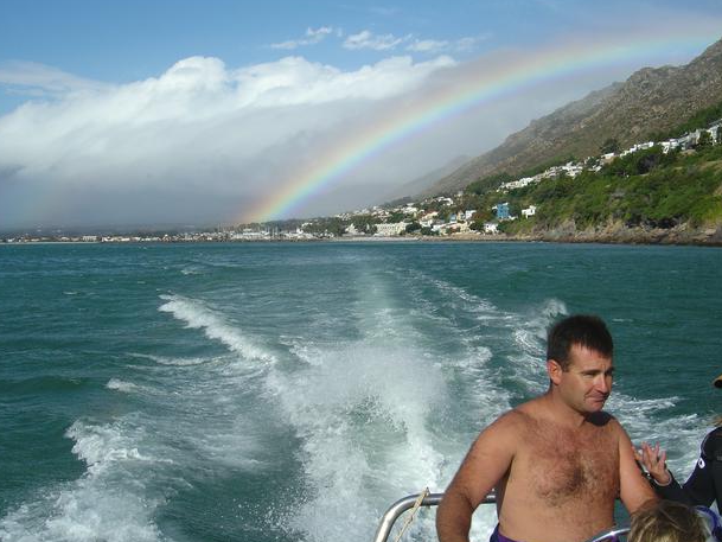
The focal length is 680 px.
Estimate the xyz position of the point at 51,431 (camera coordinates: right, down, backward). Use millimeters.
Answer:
(-5538, 2866, -12294)

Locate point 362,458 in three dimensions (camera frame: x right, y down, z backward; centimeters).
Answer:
(2, 276, -1007)

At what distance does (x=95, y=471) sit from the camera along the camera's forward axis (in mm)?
9775

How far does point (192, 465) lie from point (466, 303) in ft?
63.1

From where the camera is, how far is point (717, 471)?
3.48m

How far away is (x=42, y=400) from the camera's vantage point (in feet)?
47.9

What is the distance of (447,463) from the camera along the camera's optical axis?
32.3 feet

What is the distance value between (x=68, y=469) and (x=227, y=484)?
2588mm

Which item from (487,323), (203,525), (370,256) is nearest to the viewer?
(203,525)

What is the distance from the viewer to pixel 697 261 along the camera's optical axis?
53.1 metres

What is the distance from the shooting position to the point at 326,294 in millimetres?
32293

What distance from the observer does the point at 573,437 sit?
2.97 meters

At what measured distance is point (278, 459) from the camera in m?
10.4

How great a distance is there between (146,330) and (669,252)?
190 ft

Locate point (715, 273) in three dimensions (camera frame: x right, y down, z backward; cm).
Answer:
(2203, 15, -4243)

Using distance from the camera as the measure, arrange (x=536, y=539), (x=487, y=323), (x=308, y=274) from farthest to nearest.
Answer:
(x=308, y=274)
(x=487, y=323)
(x=536, y=539)

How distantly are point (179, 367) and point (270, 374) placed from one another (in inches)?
113

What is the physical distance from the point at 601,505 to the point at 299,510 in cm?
607

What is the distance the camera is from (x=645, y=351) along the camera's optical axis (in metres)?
18.6

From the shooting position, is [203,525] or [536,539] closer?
[536,539]

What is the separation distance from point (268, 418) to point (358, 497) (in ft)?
13.6

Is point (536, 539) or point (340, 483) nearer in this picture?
point (536, 539)

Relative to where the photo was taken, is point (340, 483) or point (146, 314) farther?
point (146, 314)
